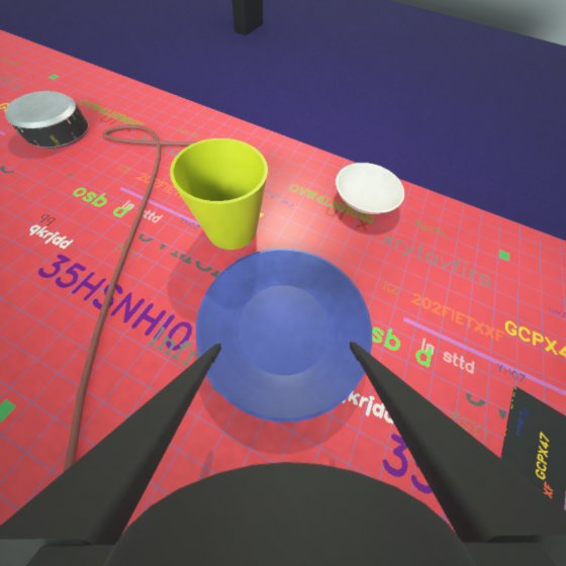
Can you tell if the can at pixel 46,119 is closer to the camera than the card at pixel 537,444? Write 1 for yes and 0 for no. 0
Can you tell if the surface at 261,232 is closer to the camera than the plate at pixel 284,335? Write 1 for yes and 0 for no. 0
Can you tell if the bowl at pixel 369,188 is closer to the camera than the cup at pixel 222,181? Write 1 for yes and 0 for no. 0
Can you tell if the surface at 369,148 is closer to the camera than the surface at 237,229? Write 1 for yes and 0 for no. 0
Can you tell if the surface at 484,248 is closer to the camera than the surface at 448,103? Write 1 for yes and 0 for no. 1
